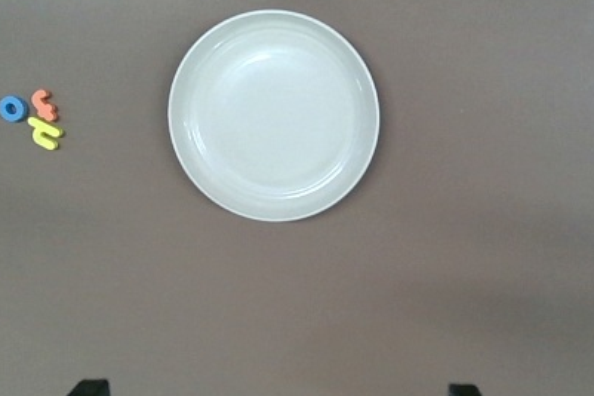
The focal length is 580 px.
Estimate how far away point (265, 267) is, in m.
0.597
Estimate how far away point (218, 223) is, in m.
0.589
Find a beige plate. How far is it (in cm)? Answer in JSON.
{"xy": [273, 114], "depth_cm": 55.7}
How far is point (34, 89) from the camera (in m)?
0.567
